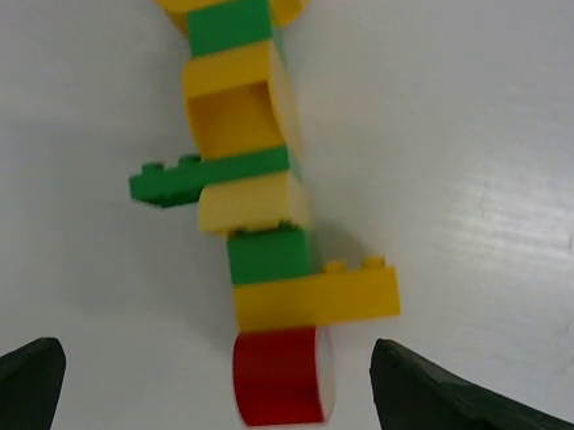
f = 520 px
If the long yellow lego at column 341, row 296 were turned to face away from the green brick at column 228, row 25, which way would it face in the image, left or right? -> right
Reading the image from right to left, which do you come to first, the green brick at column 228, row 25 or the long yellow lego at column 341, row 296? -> the long yellow lego
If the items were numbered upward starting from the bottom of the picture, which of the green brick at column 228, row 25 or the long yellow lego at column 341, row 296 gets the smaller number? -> the long yellow lego
